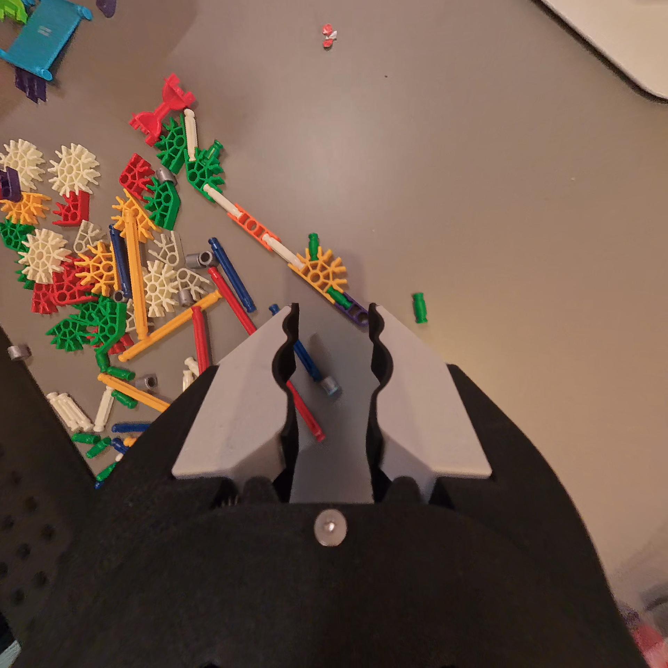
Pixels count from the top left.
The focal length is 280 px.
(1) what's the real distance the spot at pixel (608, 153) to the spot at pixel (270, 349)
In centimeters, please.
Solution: They're about 20.3 cm apart.
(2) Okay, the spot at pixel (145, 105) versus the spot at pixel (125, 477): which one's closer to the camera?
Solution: Going with the spot at pixel (125, 477).
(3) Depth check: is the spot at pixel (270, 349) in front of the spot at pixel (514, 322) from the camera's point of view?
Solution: yes
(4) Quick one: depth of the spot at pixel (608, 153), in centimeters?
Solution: 14.9 cm from the camera.
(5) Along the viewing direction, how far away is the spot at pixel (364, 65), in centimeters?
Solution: 17.1 cm, roughly.
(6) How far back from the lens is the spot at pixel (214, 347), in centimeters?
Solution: Roughly 18.7 cm from the viewpoint.
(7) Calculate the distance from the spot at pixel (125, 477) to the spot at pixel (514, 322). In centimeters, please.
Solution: About 17.9 cm apart.
